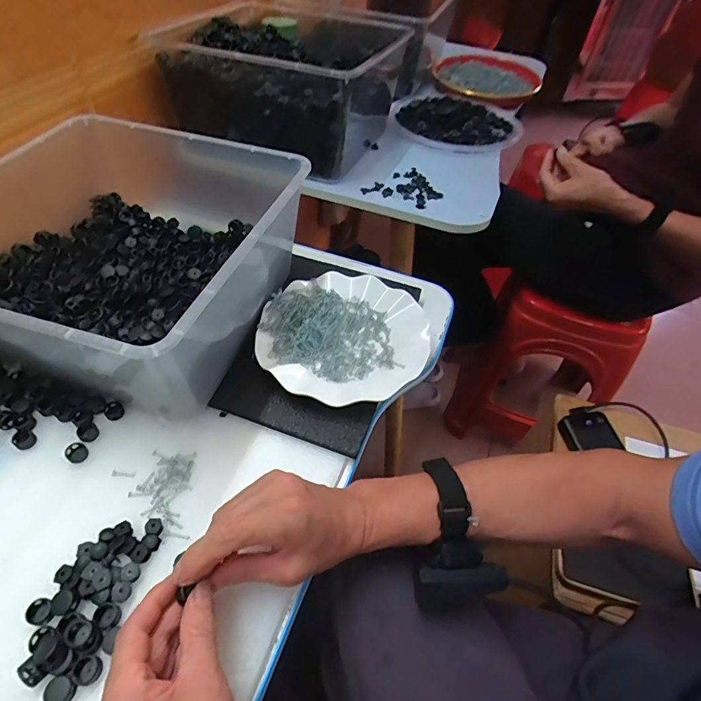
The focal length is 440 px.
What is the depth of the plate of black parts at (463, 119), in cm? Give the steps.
Endpoints: (390, 110), (519, 138)
True size ≈ 23.2 cm
Size in the image = √((519 − 390)² + (138 − 110)²) = 132 px
Depth = focal length × true size / size in the image = 440 × 23.2 / 132 = 77.3 cm
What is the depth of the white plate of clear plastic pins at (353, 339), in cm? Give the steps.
Endpoints: (254, 340), (431, 340)
True size ≈ 19.6 cm
Size in the image = 431 − 254 = 177 px
Depth = focal length × true size / size in the image = 440 × 19.6 / 177 = 48.7 cm
